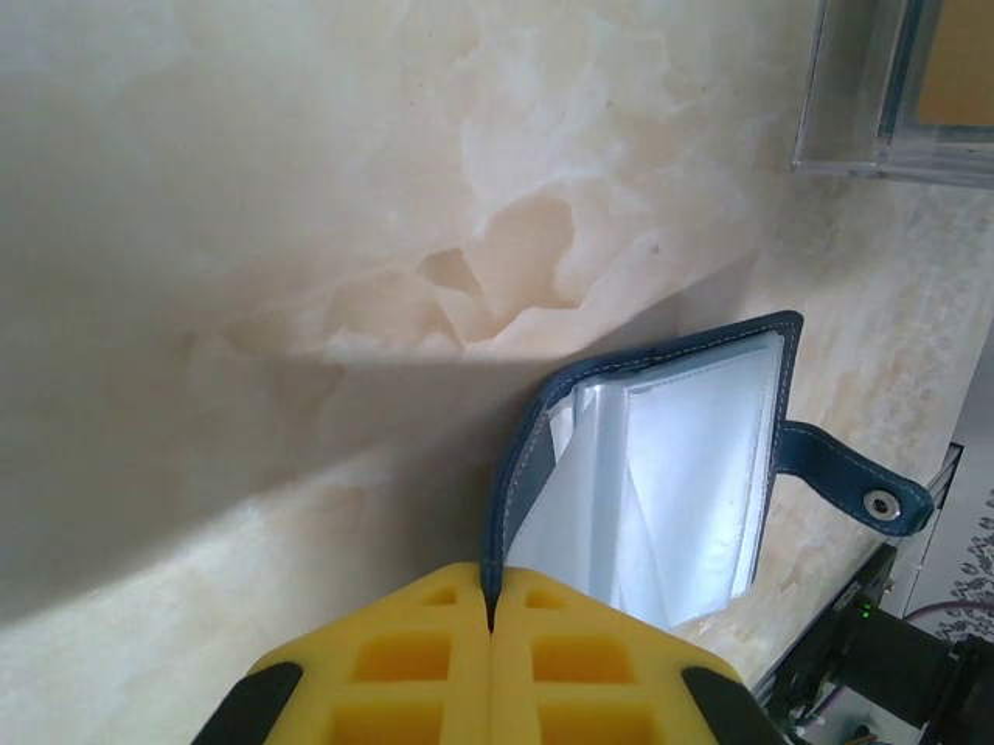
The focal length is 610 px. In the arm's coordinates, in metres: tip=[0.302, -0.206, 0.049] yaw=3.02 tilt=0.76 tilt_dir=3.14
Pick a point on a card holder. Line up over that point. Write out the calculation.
Card holder: at (632, 488)
Going straight down, the gripper lands at: (365, 506)
Error right in the image ≈ 0.065 m
Error up in the image ≈ -0.016 m, after correcting for the viewing angle (in raw pixels, the point is above the landing spot)
Image right, in the arm's axes = (cos(yaw), sin(yaw)) = (cos(3.02), sin(3.02)) = (-0.993, 0.121)
Image up, in the arm's axes = (-sin(yaw), cos(yaw)) = (-0.121, -0.993)
Move = error right × image right + error up × image up = 0.065 × (-0.993, 0.121) + (-0.016) × (-0.121, -0.993) = (-0.063, 0.024) m
Goal = tip + move = (0.302, -0.206) + (-0.063, 0.024) = (0.239, -0.182) m
Length of the move = √((-0.063)² + 0.024²) = 0.067 m
Lined up already (within 0.02 m)? 0.067 ≥ 0.02, so no
